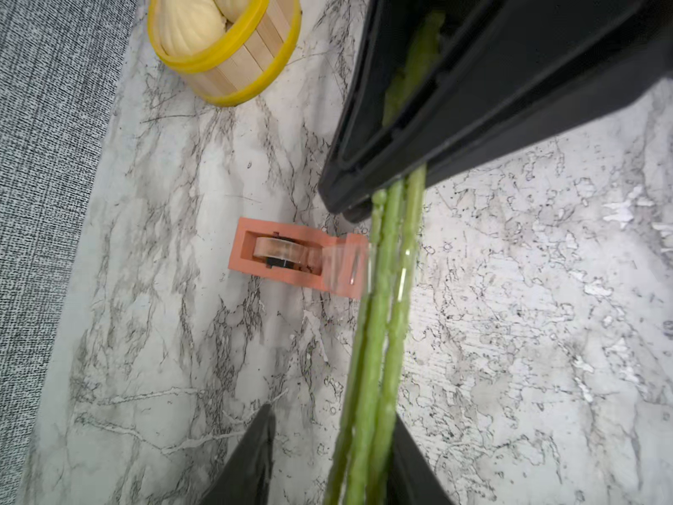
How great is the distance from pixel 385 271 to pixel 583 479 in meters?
0.220

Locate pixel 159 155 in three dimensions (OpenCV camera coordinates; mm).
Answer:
(-227, -115, 350)

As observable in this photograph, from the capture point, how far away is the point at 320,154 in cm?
28.2

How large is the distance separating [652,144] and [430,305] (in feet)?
0.589

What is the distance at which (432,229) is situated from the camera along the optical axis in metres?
0.239

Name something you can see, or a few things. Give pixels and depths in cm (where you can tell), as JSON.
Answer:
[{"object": "tape", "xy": [284, 248], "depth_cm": 20.9}, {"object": "green stems", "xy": [380, 314], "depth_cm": 7.4}, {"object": "clear strip", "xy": [339, 266]}]

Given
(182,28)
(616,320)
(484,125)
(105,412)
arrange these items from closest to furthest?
(484,125), (616,320), (182,28), (105,412)

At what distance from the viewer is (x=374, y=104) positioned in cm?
9.2

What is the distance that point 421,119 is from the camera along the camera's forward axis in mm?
68

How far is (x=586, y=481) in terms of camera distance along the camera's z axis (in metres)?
0.185

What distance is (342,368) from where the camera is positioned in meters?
0.240

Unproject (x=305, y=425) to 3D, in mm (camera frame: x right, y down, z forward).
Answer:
(-28, 140, 240)

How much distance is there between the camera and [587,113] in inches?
2.63

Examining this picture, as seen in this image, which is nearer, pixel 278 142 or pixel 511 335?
pixel 511 335

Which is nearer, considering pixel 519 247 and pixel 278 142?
pixel 519 247

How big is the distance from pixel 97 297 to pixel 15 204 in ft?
0.538

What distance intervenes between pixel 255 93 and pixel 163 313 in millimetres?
255

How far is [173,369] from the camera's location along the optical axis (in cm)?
28.9
